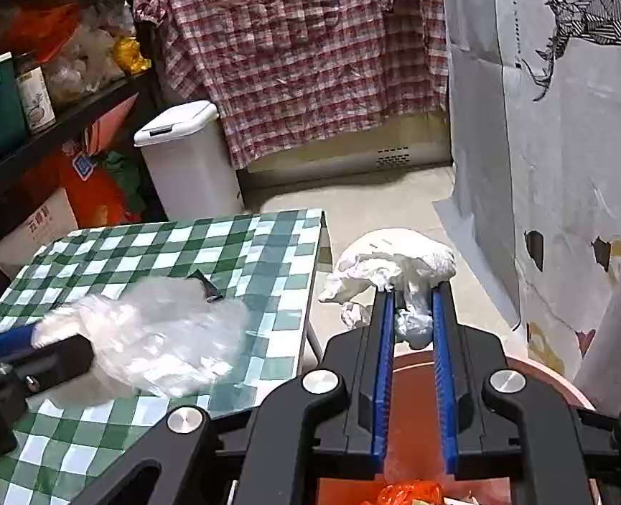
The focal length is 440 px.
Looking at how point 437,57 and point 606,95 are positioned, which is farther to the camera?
point 437,57

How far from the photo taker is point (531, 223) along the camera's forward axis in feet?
1.72

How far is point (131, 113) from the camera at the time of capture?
3.691 ft

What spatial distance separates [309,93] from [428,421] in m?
0.95

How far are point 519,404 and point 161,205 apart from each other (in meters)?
1.24

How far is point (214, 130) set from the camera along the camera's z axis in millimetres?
1100

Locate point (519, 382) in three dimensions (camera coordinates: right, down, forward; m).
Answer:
(0.037, 0.025, 0.072)

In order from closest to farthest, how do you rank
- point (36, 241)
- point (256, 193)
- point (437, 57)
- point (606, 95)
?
1. point (606, 95)
2. point (36, 241)
3. point (437, 57)
4. point (256, 193)

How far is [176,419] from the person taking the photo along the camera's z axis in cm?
7.3

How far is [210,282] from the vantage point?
0.48 meters

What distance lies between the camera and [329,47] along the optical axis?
41.99 inches

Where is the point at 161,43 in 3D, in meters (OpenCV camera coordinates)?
(-0.448, -0.559, 1.100)

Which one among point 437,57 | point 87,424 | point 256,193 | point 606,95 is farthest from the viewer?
point 256,193

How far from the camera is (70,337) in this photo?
0.569 ft

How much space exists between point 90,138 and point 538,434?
1054mm

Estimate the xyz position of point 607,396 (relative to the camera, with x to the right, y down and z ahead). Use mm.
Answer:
(214, 119, 267)

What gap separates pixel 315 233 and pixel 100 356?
371 mm

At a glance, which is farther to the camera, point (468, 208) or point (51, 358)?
point (468, 208)

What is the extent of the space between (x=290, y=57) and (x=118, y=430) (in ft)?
3.32

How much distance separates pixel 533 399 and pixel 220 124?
1.16 m

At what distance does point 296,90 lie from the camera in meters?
1.14

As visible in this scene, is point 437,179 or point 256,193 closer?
point 437,179

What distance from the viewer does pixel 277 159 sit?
1304 mm
